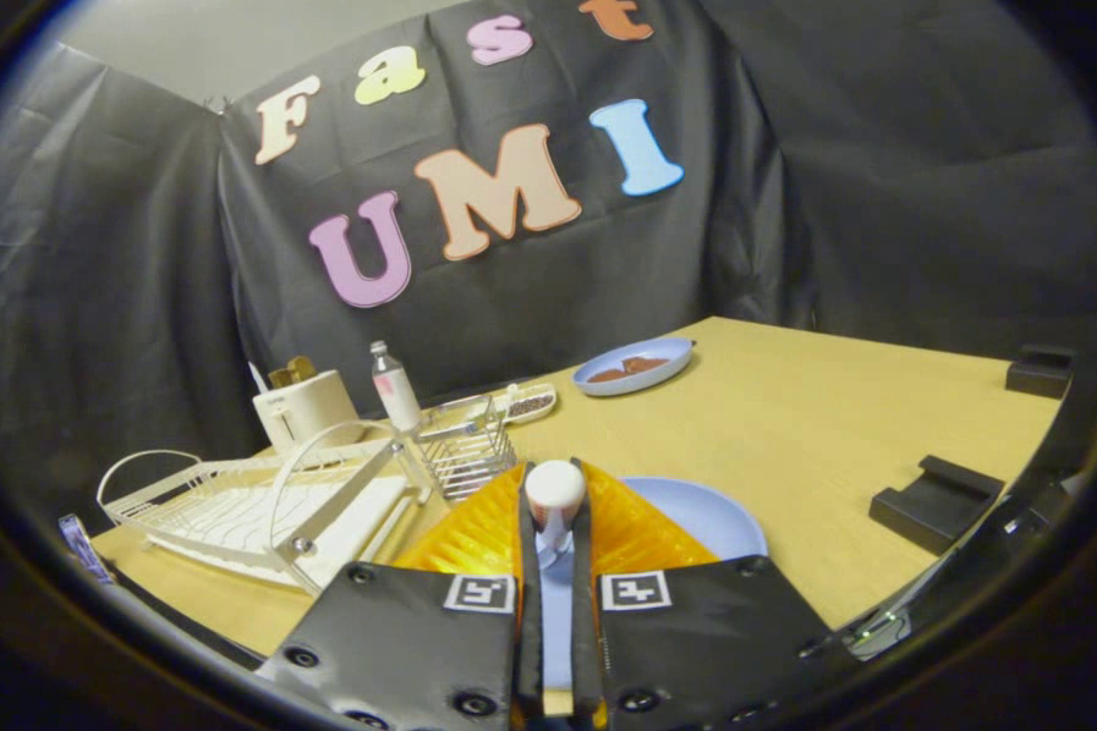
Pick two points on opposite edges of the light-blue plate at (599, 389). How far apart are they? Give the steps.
True span ≈ 19.9 cm
Edges: (577, 384), (691, 350)
Apparent span = √((691 - 577)² + (384 - 350)²) = 119 px
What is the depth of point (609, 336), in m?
0.981
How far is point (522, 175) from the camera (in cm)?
96.7
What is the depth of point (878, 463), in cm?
21.0
